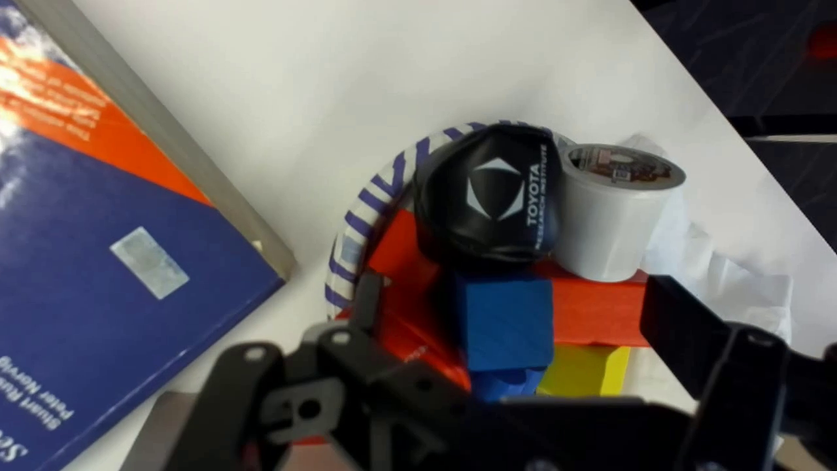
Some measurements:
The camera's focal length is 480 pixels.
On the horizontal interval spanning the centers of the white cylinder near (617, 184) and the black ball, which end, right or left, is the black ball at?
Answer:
Left.
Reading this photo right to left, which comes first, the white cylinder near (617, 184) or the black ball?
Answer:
The white cylinder.
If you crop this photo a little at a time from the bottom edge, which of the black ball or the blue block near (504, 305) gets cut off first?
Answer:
The blue block.
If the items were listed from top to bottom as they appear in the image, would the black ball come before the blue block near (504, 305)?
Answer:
Yes.
